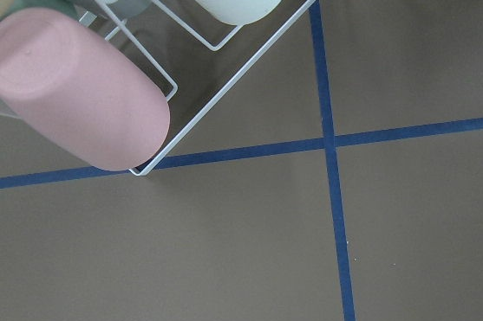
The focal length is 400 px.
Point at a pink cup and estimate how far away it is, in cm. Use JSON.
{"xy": [78, 90], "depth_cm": 21.9}
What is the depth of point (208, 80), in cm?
35.7
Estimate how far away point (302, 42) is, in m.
0.35
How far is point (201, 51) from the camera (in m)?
0.36
